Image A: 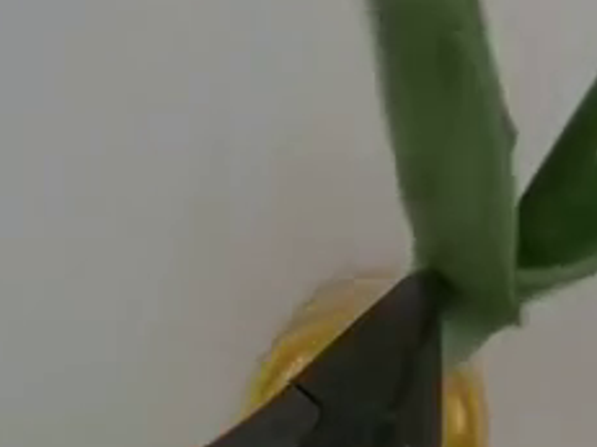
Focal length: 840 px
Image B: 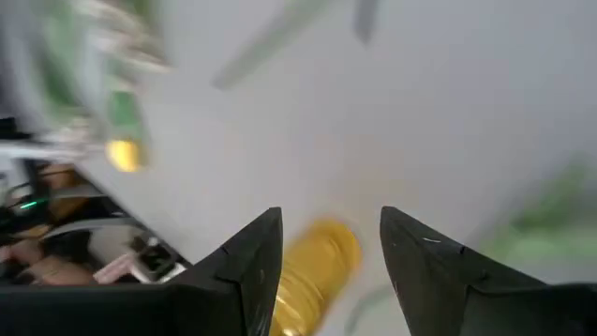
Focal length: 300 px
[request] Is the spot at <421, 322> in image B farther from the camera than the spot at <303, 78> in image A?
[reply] no
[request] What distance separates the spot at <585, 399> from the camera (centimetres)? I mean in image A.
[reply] around 29.5 cm
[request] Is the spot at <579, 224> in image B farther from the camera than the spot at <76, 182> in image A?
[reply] no
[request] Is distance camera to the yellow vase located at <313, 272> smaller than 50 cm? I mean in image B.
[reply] yes
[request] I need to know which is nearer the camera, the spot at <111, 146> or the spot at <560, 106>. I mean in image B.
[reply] the spot at <560, 106>
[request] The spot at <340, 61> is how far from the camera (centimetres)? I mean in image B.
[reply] around 22.4 cm
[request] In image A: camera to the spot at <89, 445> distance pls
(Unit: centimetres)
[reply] around 31.8 cm
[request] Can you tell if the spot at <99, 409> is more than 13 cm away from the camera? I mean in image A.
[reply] yes
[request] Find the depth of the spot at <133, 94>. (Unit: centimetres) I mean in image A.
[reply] around 30.8 cm
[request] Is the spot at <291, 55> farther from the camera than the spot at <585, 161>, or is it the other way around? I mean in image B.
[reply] the spot at <291, 55>
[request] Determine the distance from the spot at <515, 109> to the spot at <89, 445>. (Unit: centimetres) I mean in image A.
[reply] around 19.3 cm
